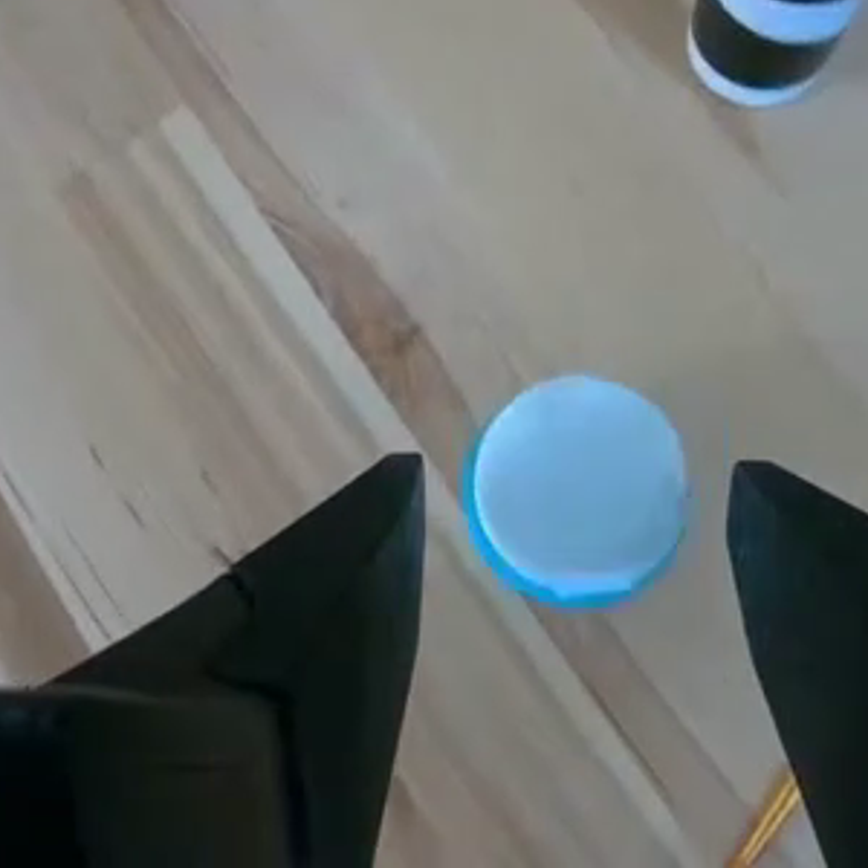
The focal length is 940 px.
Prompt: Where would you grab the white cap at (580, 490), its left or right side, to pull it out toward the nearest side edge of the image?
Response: right

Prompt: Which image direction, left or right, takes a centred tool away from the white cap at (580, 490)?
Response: left

